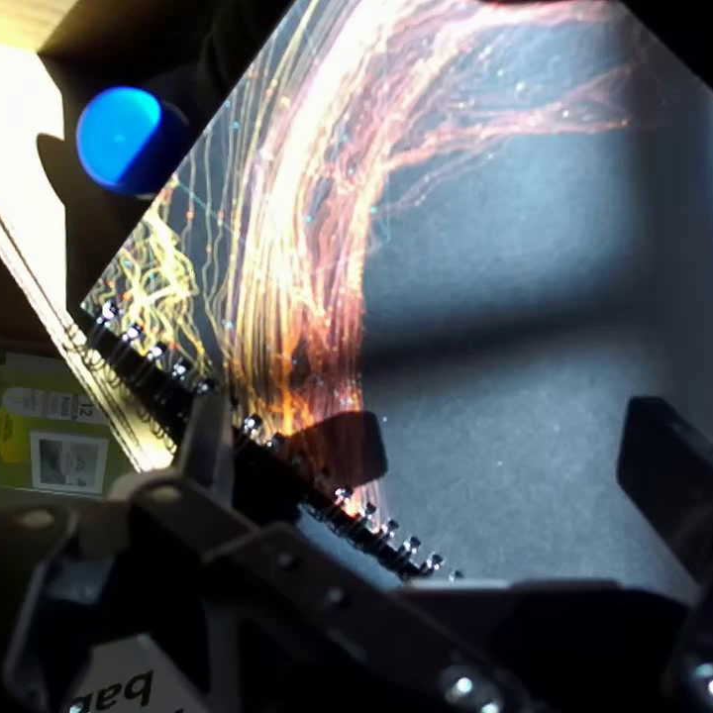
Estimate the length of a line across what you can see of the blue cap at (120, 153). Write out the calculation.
True span ≈ 3.2 cm
Endpoints: (101, 184), (156, 97)
Apparent span = √((156 - 101)² + (184 - 97)²) = 103 px
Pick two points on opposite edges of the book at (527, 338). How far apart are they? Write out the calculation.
True span ≈ 16.0 cm
Endpoints: (374, 550), (708, 89)
Apparent span = √((708 - 374)² + (550 - 89)²) = 569 px
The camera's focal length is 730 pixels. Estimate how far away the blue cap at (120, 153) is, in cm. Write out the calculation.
Distance from the camera = focal length · true span / apparent span = 730 · 3.2 / 103 = 22.7 cm
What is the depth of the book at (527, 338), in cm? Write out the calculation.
Distance from the camera = focal length · true span / apparent span = 730 · 16.0 / 569 = 20.5 cm
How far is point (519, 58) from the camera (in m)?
0.197
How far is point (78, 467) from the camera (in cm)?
47.5
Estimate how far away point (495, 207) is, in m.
0.206
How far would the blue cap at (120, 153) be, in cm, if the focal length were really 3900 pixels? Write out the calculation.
Distance from the camera = focal length · true span / apparent span = 3900 · 3.2 / 103 = 121.2 cm
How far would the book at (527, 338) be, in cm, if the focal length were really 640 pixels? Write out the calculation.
Distance from the camera = focal length · true span / apparent span = 640 · 16.0 / 569 = 18.0 cm
